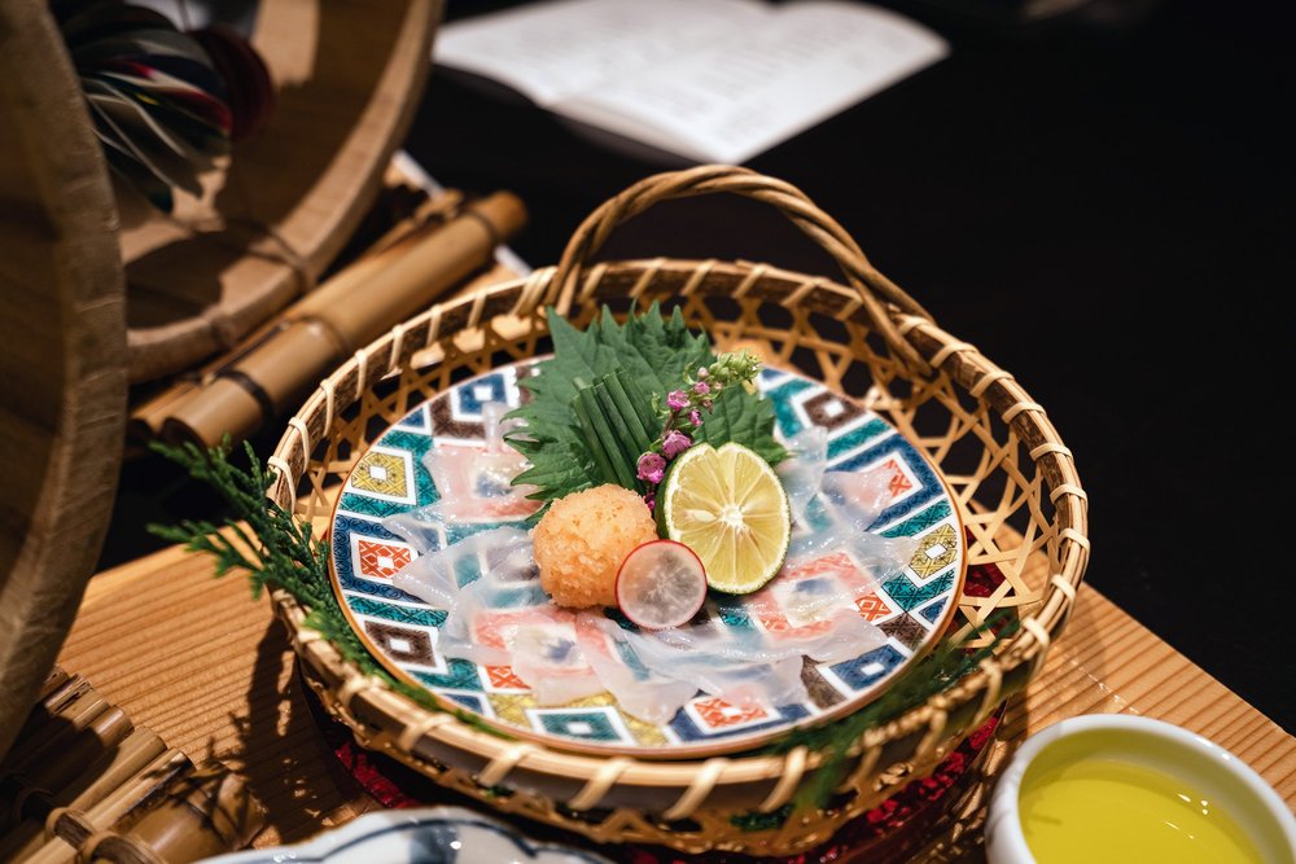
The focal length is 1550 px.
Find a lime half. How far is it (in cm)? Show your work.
Location: (727, 514)
Edges: (690, 447), (765, 582)
Apparent size = sqrt((765 - 690)^2 + (582 - 447)^2) = 154 px
Real size ≈ 4.8 cm
Depth = focal length * real size / apparent size = 1550 * 4.8 / 154 = 48.3 cm
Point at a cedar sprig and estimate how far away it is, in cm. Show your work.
Location: (275, 553)
Edges: (158, 442), (506, 737)
Apparent size = sqrt((506 - 158)^2 + (737 - 442)^2) = 456 px
Real size ≈ 13.1 cm
Depth = focal length * real size / apparent size = 1550 * 13.1 / 456 = 44.5 cm
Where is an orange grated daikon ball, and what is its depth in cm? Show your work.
Location: (590, 543)
Edges: (550, 596), (629, 490)
Apparent size = sqrt((629 - 550)^2 + (596 - 490)^2) = 132 px
Real size ≈ 4.0 cm
Depth = focal length * real size / apparent size = 1550 * 4.0 / 132 = 47.0 cm
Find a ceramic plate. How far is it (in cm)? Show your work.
Location: (600, 718)
Edges: (336, 578), (958, 583)
Apparent size = sqrt((958 - 336)^2 + (583 - 578)^2) = 622 px
Real size ≈ 18.8 cm
Depth = focal length * real size / apparent size = 1550 * 18.8 / 622 = 46.8 cm
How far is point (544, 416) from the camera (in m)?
0.511
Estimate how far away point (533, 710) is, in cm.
43.4
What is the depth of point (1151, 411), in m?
0.651
